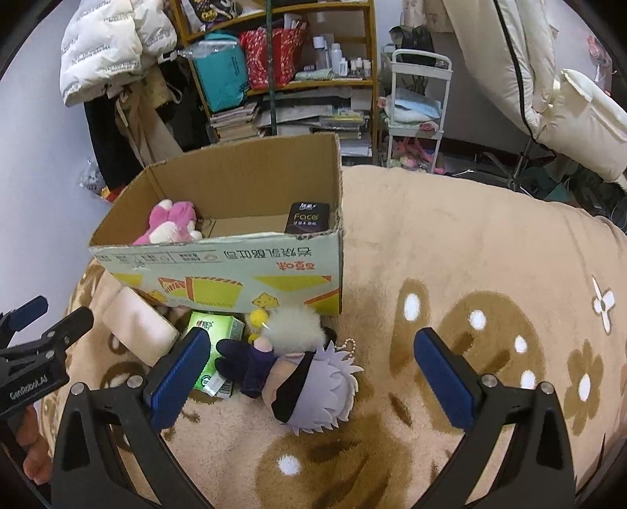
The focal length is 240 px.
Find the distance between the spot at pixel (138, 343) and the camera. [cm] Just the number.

17.6

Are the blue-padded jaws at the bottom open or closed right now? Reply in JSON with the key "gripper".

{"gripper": "open"}

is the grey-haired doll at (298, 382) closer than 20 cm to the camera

Yes.

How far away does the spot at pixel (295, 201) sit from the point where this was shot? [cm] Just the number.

28.3

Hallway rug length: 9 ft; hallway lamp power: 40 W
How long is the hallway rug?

The hallway rug is 9 ft long.

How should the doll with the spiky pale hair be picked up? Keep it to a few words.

Gently, by its soft body

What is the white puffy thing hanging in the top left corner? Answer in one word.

Jacket

